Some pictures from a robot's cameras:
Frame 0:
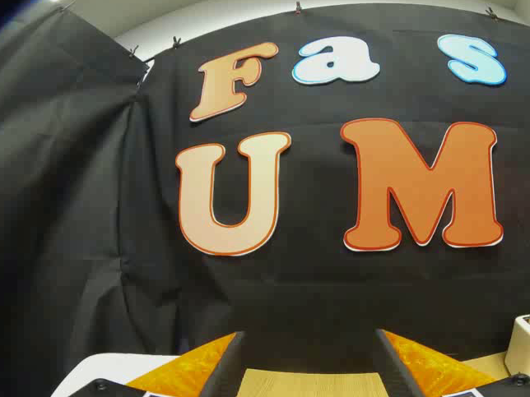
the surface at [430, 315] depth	0.452 m
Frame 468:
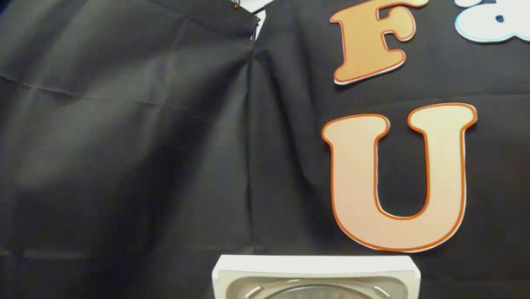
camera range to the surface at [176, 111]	0.750 m
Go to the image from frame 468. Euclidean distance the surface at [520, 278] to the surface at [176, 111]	0.909 m
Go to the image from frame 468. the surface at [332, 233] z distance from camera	0.625 m
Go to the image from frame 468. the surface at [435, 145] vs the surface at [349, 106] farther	the surface at [349, 106]
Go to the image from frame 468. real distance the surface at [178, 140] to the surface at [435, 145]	0.623 m
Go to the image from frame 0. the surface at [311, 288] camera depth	0.534 m
